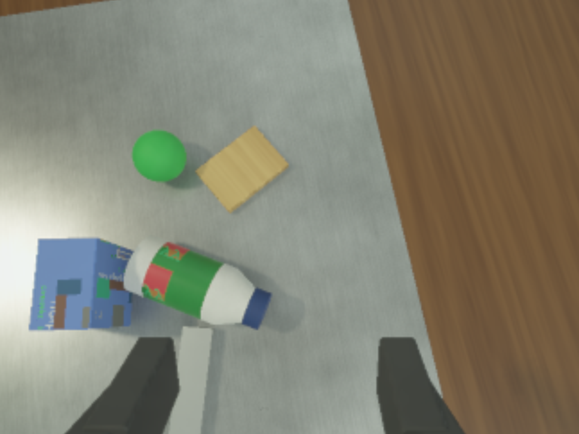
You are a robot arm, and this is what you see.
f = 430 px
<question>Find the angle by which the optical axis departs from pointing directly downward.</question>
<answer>12°.</answer>
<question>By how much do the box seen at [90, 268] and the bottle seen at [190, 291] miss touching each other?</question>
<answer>0.5 cm.</answer>
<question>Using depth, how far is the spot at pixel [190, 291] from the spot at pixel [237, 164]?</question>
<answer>11.9 cm.</answer>
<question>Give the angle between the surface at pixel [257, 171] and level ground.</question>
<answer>1°.</answer>
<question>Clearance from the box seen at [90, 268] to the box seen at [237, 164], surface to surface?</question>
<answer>8.1 cm.</answer>
